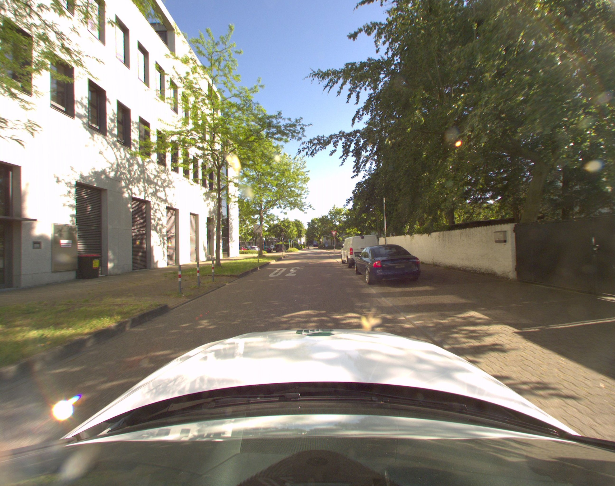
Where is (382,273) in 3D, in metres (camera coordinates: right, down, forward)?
(2.36, 1.04, 7.69)

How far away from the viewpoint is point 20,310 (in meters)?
5.30

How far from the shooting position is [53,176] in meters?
9.14

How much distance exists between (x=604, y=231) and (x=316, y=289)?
7.00m

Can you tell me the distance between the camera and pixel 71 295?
685 cm

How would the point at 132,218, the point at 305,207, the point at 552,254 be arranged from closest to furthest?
the point at 552,254
the point at 132,218
the point at 305,207

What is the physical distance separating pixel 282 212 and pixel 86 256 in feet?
67.0

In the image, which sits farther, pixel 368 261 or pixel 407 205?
pixel 368 261

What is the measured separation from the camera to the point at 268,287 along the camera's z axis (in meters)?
8.27

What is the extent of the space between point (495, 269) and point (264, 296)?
7.97m

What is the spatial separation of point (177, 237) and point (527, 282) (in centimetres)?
1986

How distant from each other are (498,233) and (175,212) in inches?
763

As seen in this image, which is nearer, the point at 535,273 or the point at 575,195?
the point at 535,273

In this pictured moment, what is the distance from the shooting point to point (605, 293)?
5.10m

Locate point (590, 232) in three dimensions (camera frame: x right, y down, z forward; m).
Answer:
(6.49, -0.21, 5.36)

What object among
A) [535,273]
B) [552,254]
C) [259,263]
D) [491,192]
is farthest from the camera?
[259,263]

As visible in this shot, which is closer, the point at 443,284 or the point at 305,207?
the point at 443,284

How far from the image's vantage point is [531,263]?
269 inches

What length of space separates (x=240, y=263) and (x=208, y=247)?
346 inches

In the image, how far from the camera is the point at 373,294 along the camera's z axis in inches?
276

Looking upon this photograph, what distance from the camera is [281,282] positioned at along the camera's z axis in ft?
30.2

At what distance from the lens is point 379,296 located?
265 inches

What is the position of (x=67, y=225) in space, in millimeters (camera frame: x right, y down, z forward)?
(-10205, -681, 9597)
